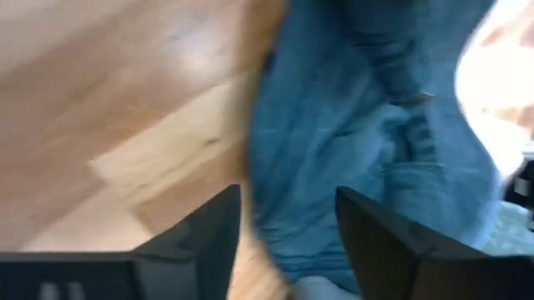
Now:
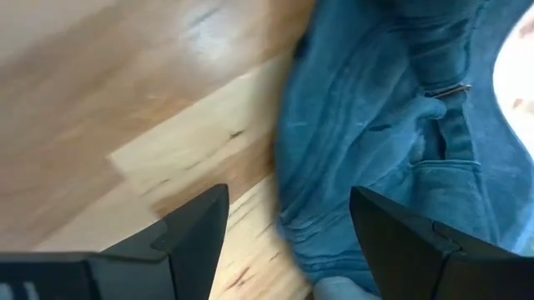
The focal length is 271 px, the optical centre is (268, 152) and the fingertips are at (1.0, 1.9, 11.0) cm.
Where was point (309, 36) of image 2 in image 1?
[275, 53]
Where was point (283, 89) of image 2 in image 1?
[253, 100]
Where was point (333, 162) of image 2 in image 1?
[302, 166]
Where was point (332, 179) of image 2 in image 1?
[303, 182]
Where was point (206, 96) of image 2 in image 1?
[182, 106]
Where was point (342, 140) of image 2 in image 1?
[309, 145]
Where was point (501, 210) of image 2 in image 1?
[464, 208]
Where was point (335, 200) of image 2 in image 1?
[308, 201]
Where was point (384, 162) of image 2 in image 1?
[354, 165]
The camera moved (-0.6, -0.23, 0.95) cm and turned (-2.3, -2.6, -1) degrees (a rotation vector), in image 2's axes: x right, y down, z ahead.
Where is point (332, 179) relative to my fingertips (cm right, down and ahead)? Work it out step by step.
In image 1: (303, 182)
Lens distortion: small
Without the rotation = (303, 182) rotated by (2.3, 2.6, 1) degrees = (315, 172)
Disparity in x = 315 - 332 = -17 px
Pixels from centre = 315 - 268 = 47 px
Depth = (focal length * move right - pixels from centre * move ahead) / disparity = (271 * (-0.6) - 47 * 0.95) / (-17) = (-162.6 - 44.65) / (-17) = -207.25 / (-17) = 12.2 cm
Right of the camera = (x - centre x) * depth / focal length = (332 - 268) * 12.2 / 271 = 2.9 cm
Down from the camera = (y - centre y) * depth / focal length = (179 - 152) * 12.2 / 271 = 1.2 cm
Offset = (right, down, depth) - fingertips = (2.9, 1.2, 12.2) - (1.0, 1.9, 11.0) = (1.9, -0.7, 1.2) cm
Is that point where the fingertips would close? maybe
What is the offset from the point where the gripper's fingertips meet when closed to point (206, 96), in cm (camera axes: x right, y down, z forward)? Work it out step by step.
In image 1: (182, 106)
Lens distortion: small
Without the rotation = (182, 106) rotated by (2.3, 2.6, 1) degrees = (196, 94)
Disparity in x = 196 - 206 = -10 px
Pixels from centre = 196 - 268 = -72 px
Depth = (focal length * move right - pixels from centre * move ahead) / disparity = (271 * (-0.6) - (-72) * 0.95) / (-10) = (-162.6 - (-68.4)) / (-10) = -94.2 / (-10) = 9.4 cm
Right of the camera = (x - centre x) * depth / focal length = (206 - 268) * 9.4 / 271 = -2.2 cm
Down from the camera = (y - centre y) * depth / focal length = (96 - 152) * 9.4 / 271 = -1.9 cm
Offset = (right, down, depth) - fingertips = (-2.2, -1.9, 9.4) - (1.0, 1.9, 11.0) = (-3.2, -3.8, -1.6) cm
Is that point where the fingertips would close? no
